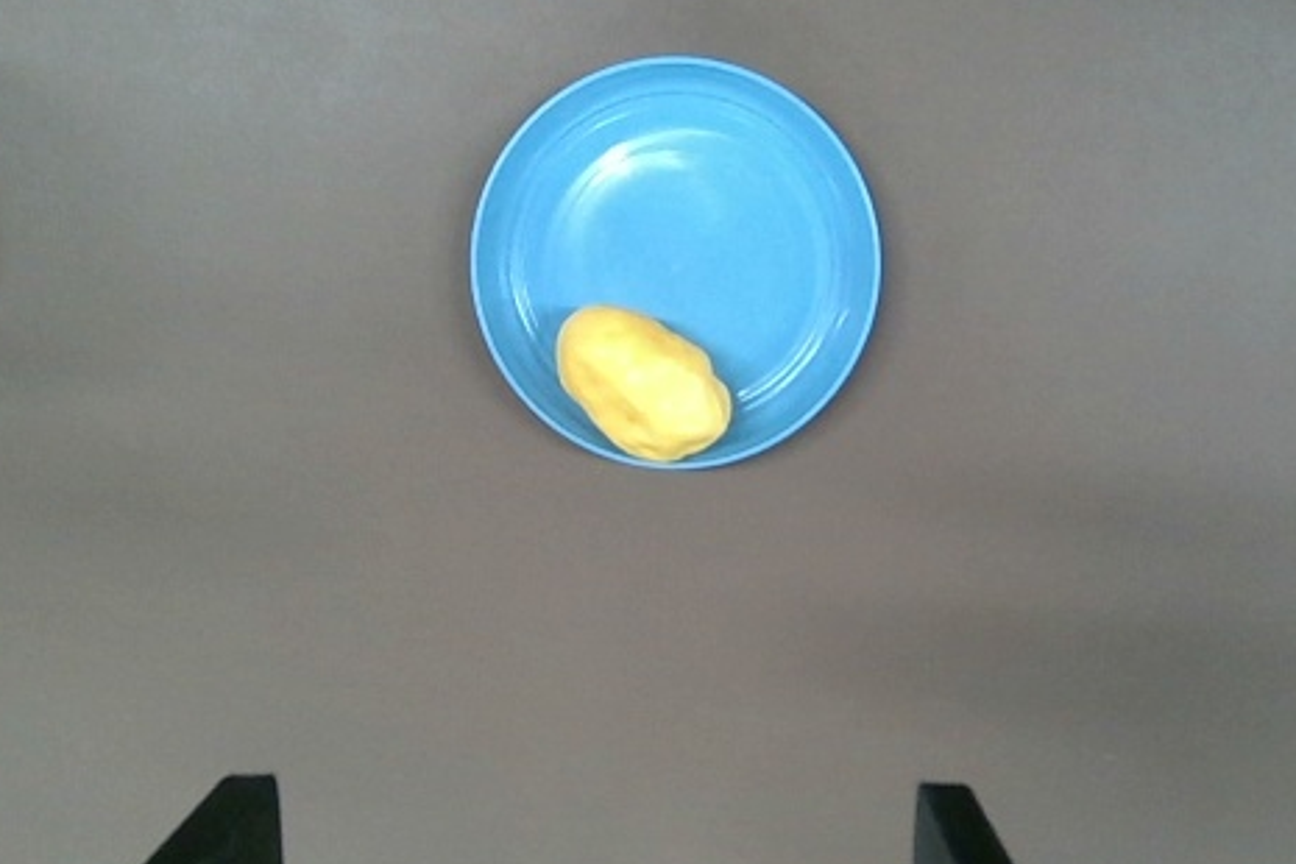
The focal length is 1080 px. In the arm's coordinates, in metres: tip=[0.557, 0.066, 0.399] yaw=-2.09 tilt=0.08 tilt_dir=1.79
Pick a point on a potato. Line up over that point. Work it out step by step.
Potato: pixel (639, 383)
Where the gripper would land: (693, 414)
Error right in the picture ≈ -0.026 m
Error up in the picture ≈ 0.015 m
Picture right, in the arm's axes = (cos(yaw), sin(yaw)) = (cos(-2.09), sin(-2.09)) = (-0.496, -0.868)
Picture up, in the arm's axes = (-sin(yaw), cos(yaw)) = (0.868, -0.496)
Move = error right × picture right + error up × picture up = -0.026 × (-0.496, -0.868) + 0.015 × (0.868, -0.496) = (0.026, 0.015) m
New position = tip + move = (0.557, 0.066) + (0.026, 0.015) = (0.583, 0.081) m
Distance to move = √(0.026² + 0.015²) = 0.030 m
Already lined up (within 0.02 m)? 0.030 ≥ 0.02, so no
